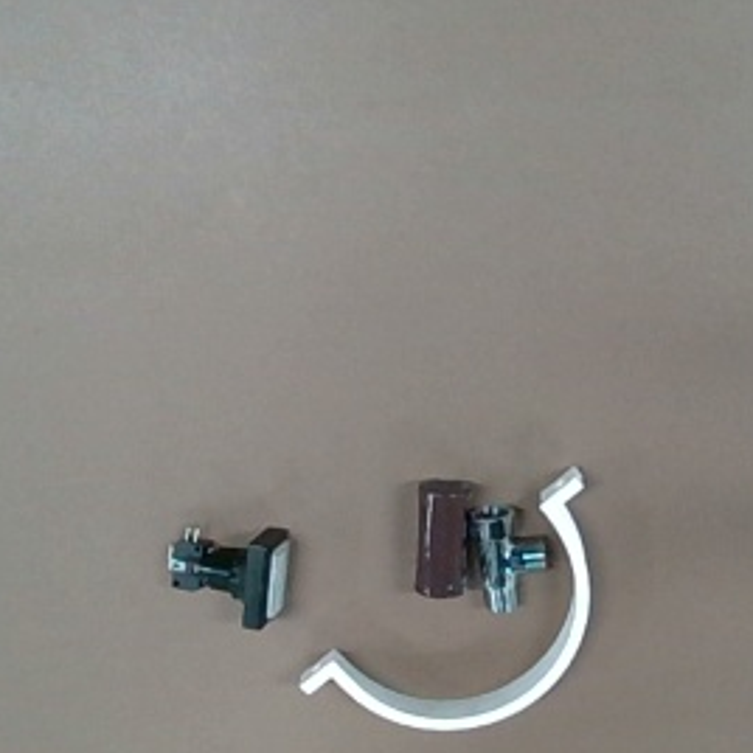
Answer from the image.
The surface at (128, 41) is 0 inches above the table.
